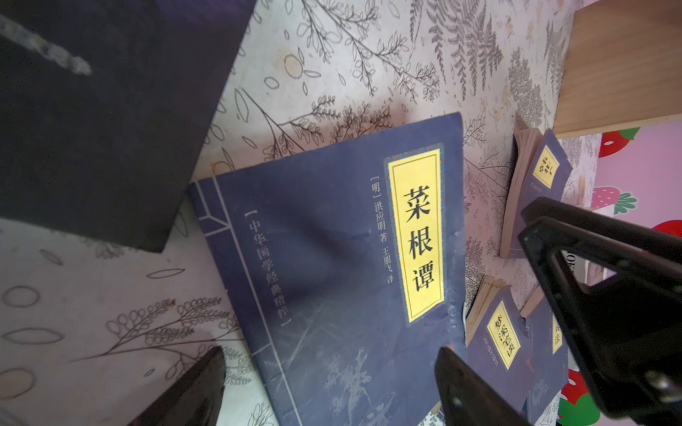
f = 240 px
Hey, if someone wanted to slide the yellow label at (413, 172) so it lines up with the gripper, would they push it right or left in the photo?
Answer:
Left.
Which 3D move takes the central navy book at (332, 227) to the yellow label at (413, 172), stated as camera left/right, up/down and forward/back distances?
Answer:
Right: 4.2cm / up: 2.6cm / forward: 1.4cm.
